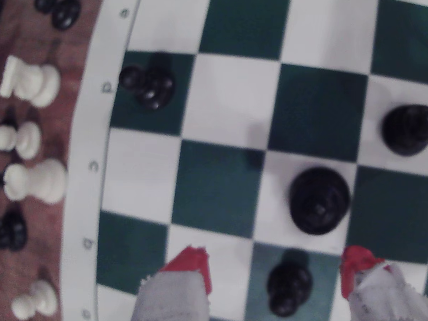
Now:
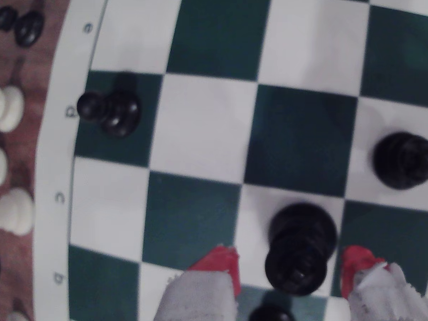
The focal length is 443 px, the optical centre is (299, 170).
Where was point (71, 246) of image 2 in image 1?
[102, 211]
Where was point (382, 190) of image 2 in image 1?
[390, 157]
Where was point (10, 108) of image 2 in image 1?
[47, 84]
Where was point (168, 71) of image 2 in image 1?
[200, 51]
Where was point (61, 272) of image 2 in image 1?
[91, 237]
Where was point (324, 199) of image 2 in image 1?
[339, 164]
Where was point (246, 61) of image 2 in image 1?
[270, 43]
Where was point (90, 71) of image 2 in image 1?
[126, 51]
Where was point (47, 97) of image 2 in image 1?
[83, 74]
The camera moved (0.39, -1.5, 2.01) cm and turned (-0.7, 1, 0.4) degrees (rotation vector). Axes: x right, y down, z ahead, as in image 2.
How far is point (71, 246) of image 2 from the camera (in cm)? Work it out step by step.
Same point in image 1: (102, 211)
Lens distortion: too large to triangulate
Estimated depth ~ 16.2 cm
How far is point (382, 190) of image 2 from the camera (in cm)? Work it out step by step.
Same point in image 1: (390, 157)
Lens distortion: small
Corrected for the turn = (390, 157) rotated by (0.7, -1, -0.4) degrees = (382, 151)
Parallax in y = 151 - 190 = -39 px
Pixels from centre = 151 - 170 = -19 px
Depth = (focal length * move down - pixels from centre * move ahead) / parallax = (443 * (-1.5) - (-19) * 2.01) / (-39) = (-664.5 - (-38.19)) / (-39) = -626.31 / (-39) = 16.1 cm
